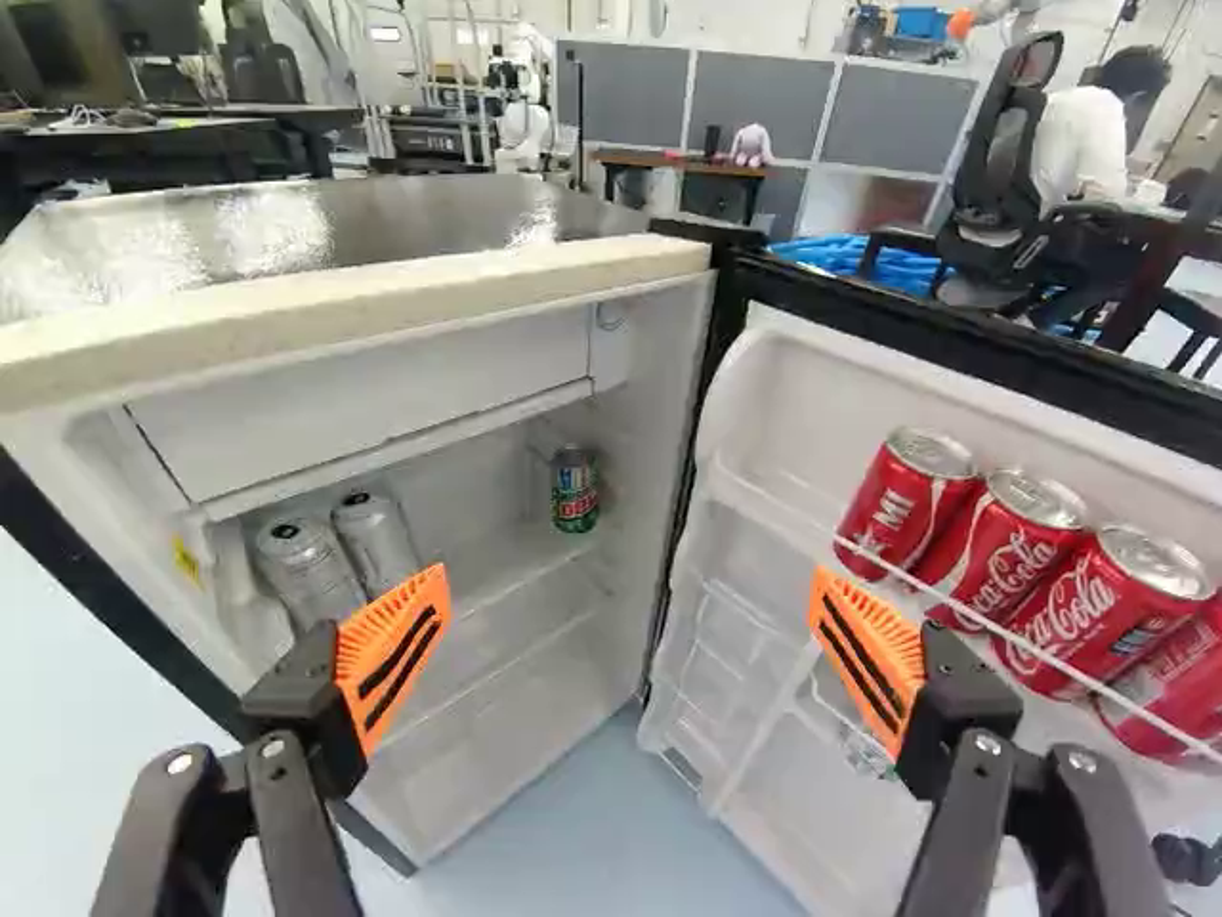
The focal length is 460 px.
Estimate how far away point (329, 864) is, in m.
0.082
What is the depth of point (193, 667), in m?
0.283
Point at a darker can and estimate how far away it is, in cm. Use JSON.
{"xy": [1131, 583], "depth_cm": 21.8}
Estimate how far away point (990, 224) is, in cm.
183.3
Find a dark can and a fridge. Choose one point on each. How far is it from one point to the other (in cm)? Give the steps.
Dark can: at (913, 488), depth ≈ 28.0 cm
Fridge: at (226, 358), depth ≈ 20.9 cm
Gap across the image ≈ 36.7 cm
Depth gap = 28.0 - 20.9 = 7.1 cm
Total distance = √(gap across the image² + depth gap²) = √(36.7² + 7.1²) = 37.4 cm
